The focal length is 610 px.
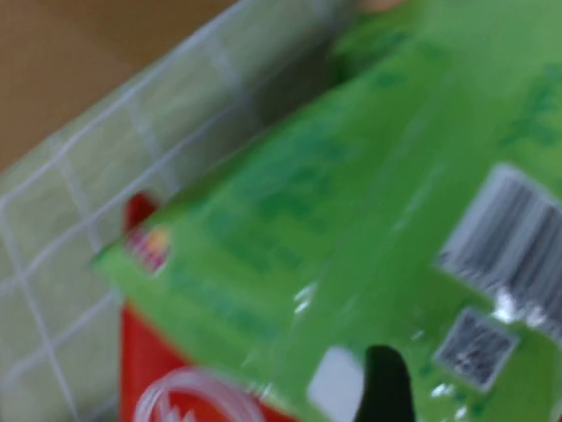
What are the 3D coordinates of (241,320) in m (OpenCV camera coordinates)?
(-0.010, 0.029, 0.159)

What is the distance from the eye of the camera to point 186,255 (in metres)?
0.165

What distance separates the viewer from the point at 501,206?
14.9 cm

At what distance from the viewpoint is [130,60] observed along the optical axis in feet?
0.980

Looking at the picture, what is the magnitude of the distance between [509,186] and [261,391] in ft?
0.269

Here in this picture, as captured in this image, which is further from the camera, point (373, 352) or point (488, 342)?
point (488, 342)

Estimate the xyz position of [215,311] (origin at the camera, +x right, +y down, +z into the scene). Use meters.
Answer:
(-0.017, 0.027, 0.161)

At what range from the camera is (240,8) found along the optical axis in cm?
29.0

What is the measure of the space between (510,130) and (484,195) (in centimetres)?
1.8

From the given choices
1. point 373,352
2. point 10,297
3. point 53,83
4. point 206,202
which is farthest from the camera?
point 10,297

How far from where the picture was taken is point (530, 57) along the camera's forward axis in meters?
0.155

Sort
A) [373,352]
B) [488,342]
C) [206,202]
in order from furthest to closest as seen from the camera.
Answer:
[206,202], [488,342], [373,352]

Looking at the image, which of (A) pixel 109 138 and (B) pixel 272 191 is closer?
(B) pixel 272 191

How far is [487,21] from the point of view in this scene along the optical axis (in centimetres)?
15.8

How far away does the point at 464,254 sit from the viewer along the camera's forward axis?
0.485ft

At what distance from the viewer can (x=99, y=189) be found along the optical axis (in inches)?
12.09

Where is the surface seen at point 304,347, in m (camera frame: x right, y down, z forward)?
(0.006, 0.035, 0.154)

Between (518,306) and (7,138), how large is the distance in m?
0.259

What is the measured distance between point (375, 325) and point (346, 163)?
4.2 centimetres

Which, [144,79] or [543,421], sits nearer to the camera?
[543,421]

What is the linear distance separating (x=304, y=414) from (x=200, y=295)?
0.041 metres

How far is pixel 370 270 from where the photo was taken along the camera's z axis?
151mm

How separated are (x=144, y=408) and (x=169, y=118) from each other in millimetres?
151
